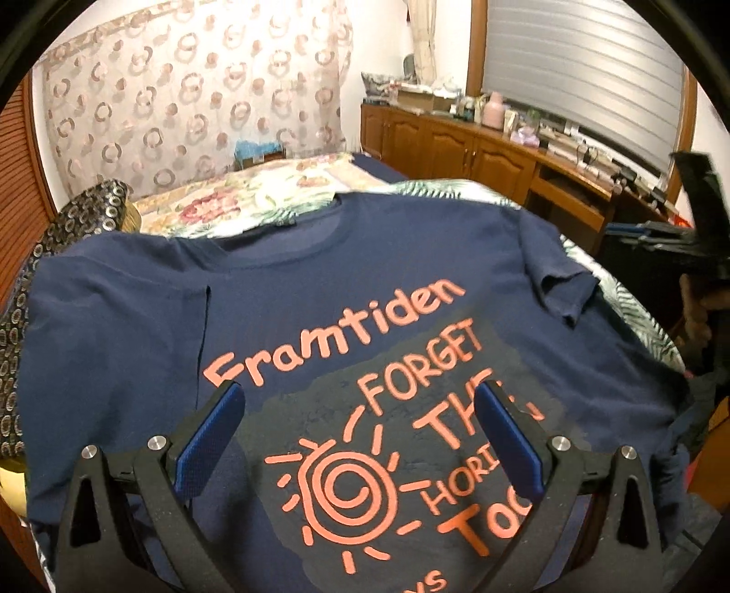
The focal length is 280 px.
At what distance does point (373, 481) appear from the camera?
0.420 ft

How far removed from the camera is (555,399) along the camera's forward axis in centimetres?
15.9

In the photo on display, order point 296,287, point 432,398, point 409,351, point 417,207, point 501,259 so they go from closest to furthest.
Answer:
point 432,398, point 409,351, point 296,287, point 501,259, point 417,207

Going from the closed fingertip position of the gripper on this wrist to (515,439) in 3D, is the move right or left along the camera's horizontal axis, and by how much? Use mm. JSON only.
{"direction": "right", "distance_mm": 50}

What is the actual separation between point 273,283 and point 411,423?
153 millimetres

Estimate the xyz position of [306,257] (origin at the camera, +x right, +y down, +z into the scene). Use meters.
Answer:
(-0.047, -0.046, 0.255)

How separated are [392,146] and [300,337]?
6.578ft

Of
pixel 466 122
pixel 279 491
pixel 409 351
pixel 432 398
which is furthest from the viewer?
pixel 466 122

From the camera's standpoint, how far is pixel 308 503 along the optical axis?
0.12 m

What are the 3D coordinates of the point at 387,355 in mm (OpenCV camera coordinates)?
(20, 31, 186)

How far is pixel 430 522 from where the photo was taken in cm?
11.1

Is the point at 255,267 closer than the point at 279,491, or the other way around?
the point at 279,491

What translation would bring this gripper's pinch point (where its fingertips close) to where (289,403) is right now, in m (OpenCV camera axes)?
(-0.040, 0.022, 0.029)

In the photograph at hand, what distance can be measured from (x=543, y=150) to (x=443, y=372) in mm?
1586

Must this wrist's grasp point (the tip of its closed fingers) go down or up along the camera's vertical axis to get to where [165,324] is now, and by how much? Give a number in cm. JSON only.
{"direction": "up", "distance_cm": 2.2}

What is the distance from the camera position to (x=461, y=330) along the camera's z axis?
0.20 meters

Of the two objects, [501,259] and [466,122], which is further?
[466,122]

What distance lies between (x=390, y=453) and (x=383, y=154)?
7.125 ft

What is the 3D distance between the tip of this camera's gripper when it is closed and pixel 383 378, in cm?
4.7

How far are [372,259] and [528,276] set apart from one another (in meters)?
0.16

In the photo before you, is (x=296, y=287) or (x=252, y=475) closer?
(x=252, y=475)

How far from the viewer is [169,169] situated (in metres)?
1.43

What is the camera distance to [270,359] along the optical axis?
7.08 inches

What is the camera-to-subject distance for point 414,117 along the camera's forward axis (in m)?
1.49

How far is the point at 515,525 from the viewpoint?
10.3 centimetres

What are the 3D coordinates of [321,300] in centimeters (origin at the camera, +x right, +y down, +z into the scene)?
(-2.7, -0.6, 21.9)

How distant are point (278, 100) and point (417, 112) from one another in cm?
95.3
